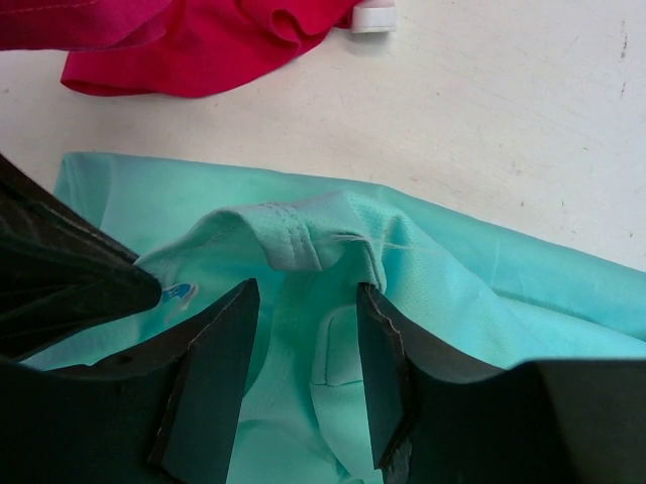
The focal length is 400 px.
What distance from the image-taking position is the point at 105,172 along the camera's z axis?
23.8cm

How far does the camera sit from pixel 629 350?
24.8 cm

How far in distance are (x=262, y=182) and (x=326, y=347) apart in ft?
0.39

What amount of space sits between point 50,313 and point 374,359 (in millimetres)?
107

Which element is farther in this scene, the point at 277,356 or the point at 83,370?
the point at 277,356

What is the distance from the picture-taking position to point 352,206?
13.5 cm

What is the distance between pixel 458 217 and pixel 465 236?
0.044 feet

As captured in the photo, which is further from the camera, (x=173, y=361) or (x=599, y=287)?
(x=599, y=287)

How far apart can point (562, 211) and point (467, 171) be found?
73 mm

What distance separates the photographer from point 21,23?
0.12m

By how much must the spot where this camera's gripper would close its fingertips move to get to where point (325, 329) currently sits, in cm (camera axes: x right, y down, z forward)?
(0.7, 1.9, 2.2)

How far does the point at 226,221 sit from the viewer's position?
13.6cm

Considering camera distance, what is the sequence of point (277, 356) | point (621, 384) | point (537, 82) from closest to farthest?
1. point (621, 384)
2. point (277, 356)
3. point (537, 82)

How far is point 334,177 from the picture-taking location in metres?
0.26

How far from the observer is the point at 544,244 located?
258mm

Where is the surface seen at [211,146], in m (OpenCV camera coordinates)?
(-0.073, -0.066, 0.258)

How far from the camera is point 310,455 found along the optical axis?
0.21 m

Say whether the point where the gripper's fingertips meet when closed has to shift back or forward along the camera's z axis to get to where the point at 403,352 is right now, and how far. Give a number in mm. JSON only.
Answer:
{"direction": "back", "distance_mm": 67}

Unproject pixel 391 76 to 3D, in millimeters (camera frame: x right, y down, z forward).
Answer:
(48, -122, 279)

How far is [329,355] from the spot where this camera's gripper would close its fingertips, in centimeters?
4.1

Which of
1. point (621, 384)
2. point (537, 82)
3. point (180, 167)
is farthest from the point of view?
point (537, 82)

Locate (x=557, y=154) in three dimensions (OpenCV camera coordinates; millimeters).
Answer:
(168, -67, 281)

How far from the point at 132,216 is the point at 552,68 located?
0.31m

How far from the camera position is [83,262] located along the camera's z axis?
12.1 centimetres

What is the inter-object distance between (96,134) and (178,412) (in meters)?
0.24

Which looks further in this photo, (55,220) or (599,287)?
(599,287)

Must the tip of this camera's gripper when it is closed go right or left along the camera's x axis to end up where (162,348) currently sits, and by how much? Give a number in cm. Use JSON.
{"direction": "left", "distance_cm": 2.8}
